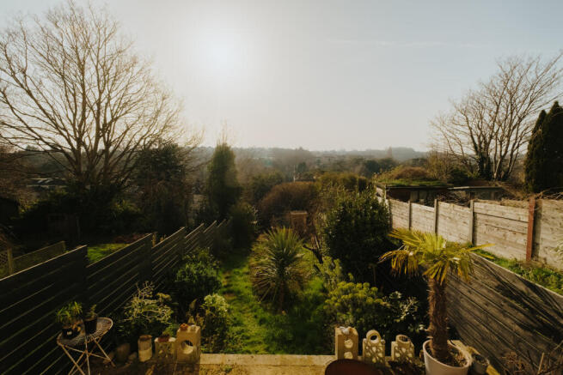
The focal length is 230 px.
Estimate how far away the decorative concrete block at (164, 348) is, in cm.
358.1
